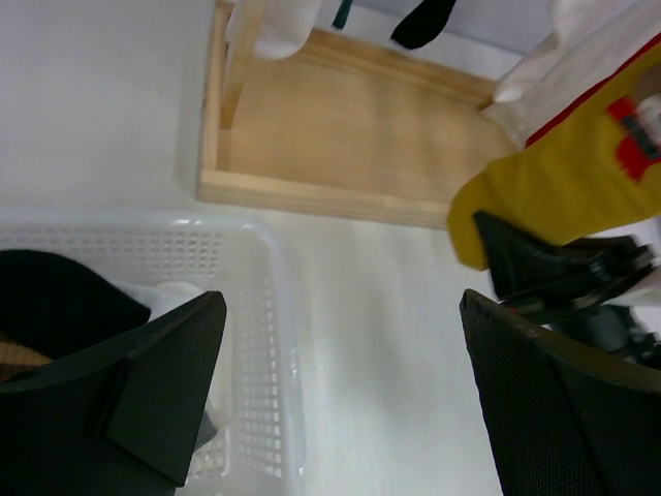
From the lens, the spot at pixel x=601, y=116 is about 0.243 meters away.
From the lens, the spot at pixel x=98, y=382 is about 0.077 meters away.
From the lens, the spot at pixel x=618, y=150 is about 0.237 meters away.
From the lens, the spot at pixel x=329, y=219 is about 0.499 meters away.
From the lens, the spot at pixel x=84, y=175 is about 0.407 meters away.
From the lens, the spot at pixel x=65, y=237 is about 0.309 meters away.
